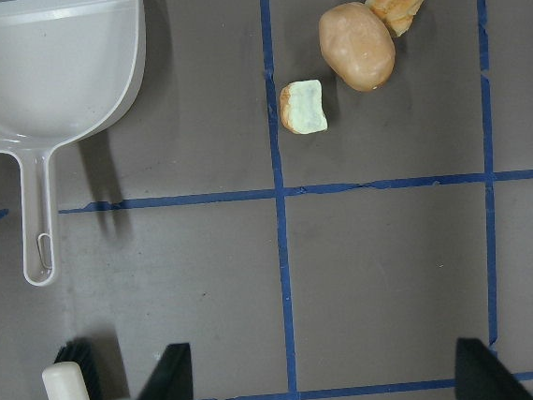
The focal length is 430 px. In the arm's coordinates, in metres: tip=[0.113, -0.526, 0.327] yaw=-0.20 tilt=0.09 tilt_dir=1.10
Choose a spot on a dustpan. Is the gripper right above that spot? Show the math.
Dustpan: at (66, 52)
Where the gripper would land: (292, 238)
Offset right in the image ≈ -0.239 m
Offset up in the image ≈ 0.208 m
Image right, in the arm's axes = (cos(yaw), sin(yaw)) = (cos(-0.20), sin(-0.20)) = (0.980, -0.199)
Image up, in the arm's axes = (-sin(yaw), cos(yaw)) = (0.199, 0.980)
Move = offset right × image right + offset up × image up = -0.239 × (0.980, -0.199) + 0.208 × (0.199, 0.980) = (-0.193, 0.251) m
New position = tip + move = (0.113, -0.526) + (-0.193, 0.251) = (-0.080, -0.275) m
Length of the move = √((-0.193)² + 0.251²) = 0.317 m
Lined up (within 0.02 m)? 0.317 ≥ 0.02, so no
